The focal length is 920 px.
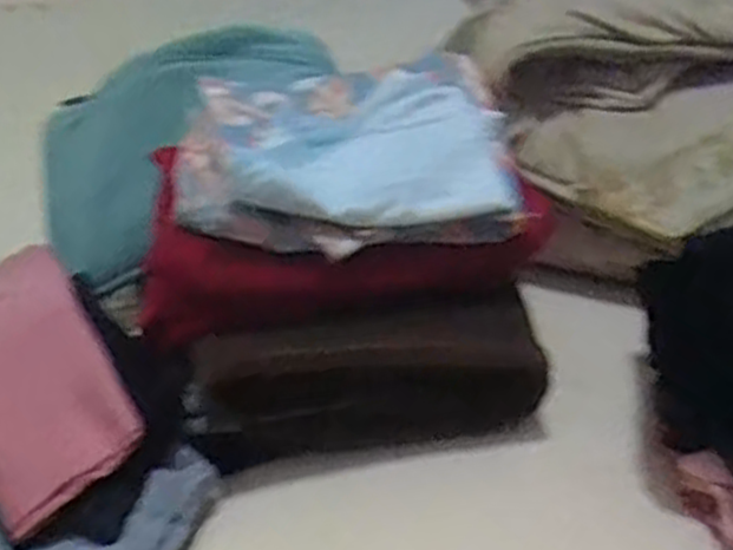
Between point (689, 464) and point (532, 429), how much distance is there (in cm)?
11.1

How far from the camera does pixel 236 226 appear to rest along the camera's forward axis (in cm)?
58.5

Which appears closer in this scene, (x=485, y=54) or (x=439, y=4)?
(x=485, y=54)

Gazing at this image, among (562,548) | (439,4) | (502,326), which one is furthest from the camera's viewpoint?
(439,4)

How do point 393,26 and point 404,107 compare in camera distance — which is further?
point 393,26

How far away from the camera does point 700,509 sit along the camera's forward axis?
58.4cm

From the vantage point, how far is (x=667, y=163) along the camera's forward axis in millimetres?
720

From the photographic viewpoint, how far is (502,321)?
0.639 metres

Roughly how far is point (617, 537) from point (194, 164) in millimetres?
378

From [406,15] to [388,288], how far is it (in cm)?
125.7

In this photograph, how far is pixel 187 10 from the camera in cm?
187.4

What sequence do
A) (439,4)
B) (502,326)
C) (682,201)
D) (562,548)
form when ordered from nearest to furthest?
(562,548)
(502,326)
(682,201)
(439,4)

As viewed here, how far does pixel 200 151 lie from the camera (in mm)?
655

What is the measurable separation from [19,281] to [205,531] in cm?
23.4

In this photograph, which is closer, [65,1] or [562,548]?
[562,548]

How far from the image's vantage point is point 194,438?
2.077ft

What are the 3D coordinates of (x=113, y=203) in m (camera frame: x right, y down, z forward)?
(-0.203, -0.057, 0.731)

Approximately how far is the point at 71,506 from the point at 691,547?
0.395 metres

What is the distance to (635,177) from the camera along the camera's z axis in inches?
28.22

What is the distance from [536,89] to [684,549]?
359mm

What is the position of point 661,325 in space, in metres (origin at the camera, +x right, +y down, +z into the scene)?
(0.193, 0.033, 0.606)

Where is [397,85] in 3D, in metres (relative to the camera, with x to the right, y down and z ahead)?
(0.022, -0.138, 0.667)

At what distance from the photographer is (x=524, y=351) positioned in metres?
0.643
